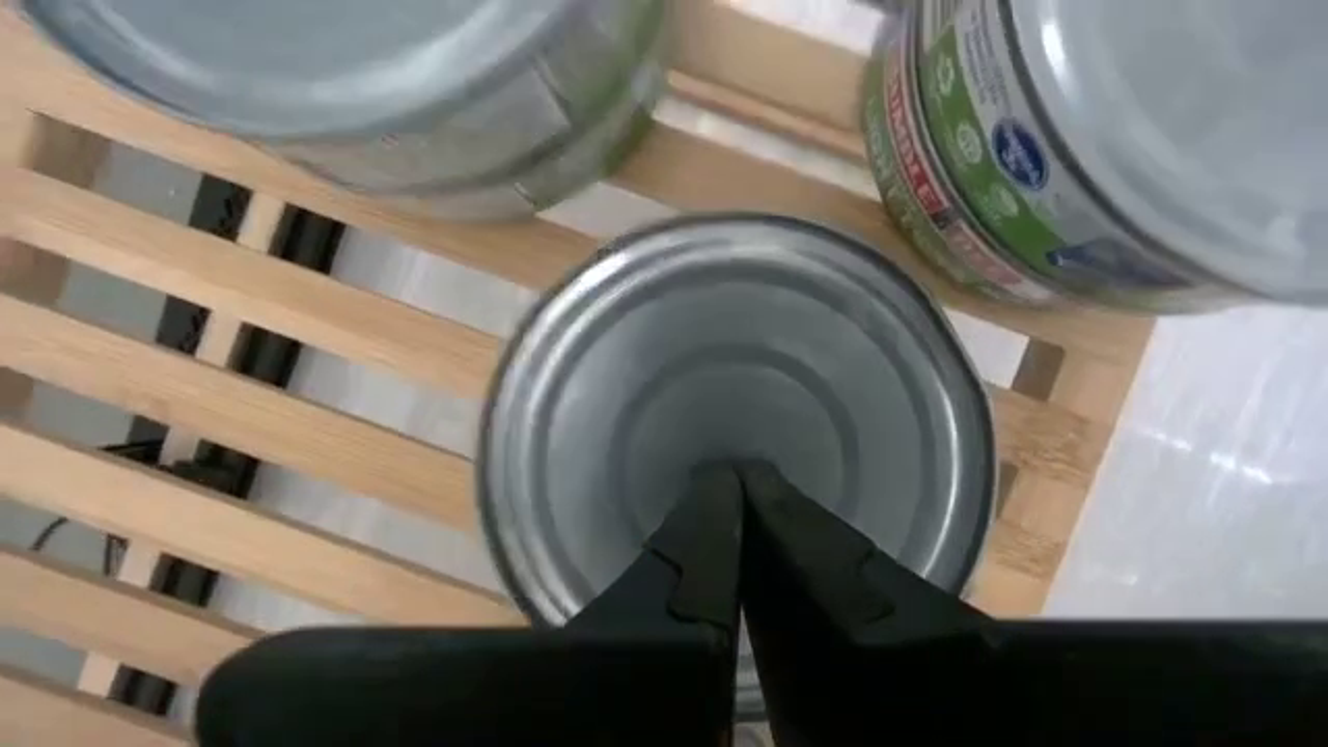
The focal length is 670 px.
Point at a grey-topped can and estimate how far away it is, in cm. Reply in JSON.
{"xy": [739, 341], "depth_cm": 12.5}
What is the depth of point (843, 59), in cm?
14.4
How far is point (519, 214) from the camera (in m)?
0.137
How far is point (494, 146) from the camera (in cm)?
9.8
